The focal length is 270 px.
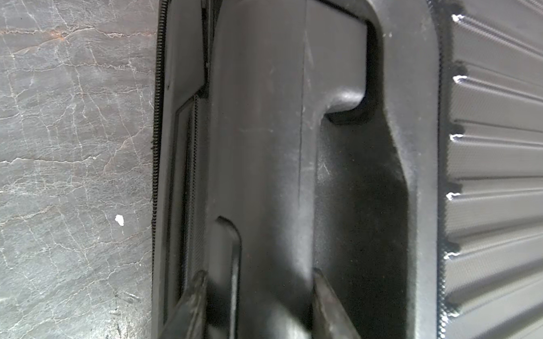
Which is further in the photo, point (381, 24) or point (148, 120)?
point (148, 120)

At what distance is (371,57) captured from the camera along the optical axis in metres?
0.081

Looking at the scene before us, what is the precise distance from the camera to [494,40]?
0.366 feet

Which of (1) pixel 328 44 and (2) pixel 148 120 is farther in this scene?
(2) pixel 148 120

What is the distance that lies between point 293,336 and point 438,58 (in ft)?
0.301

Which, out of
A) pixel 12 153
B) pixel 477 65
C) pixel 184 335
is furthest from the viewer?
pixel 12 153

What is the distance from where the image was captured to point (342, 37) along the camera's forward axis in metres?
0.076

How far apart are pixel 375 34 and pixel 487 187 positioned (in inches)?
3.13

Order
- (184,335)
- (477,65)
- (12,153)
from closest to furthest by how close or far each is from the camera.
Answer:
(184,335)
(477,65)
(12,153)

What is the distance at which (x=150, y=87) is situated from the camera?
0.800ft

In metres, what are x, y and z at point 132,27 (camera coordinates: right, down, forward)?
(-0.129, -0.123, 0.232)

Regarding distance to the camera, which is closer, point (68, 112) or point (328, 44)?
point (328, 44)

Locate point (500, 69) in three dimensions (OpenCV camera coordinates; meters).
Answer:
(0.096, -0.040, 0.115)

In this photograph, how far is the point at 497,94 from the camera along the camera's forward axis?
115mm

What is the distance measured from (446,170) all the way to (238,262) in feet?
0.241

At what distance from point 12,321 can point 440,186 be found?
30.5 centimetres

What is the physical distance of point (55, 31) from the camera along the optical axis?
205 millimetres

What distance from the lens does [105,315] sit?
246mm

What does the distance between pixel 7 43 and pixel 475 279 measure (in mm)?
326

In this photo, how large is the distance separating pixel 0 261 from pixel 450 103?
306 millimetres

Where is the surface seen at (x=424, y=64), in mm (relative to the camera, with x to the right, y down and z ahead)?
(49, -32, 87)

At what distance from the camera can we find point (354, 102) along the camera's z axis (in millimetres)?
81

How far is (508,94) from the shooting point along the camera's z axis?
4.69 inches
